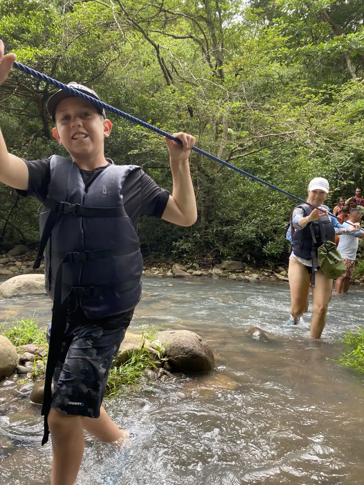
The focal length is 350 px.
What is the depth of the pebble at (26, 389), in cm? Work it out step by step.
Edges: (32, 381), (20, 395)
Real size: about 15.7 cm
Size in the image = sqrt((32 - 20)^2 + (395 - 381)^2) = 18 px
Distance from the camera = focal length * real size / size in the image = 350 * 15.7 / 18 = 305.3 cm
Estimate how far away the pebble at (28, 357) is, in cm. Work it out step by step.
Edges: (18, 357), (36, 357)
Real size: about 18.4 cm
Size in the image = 36 - 18 = 18 px
Distance from the camera = focal length * real size / size in the image = 350 * 18.4 / 18 = 357.8 cm
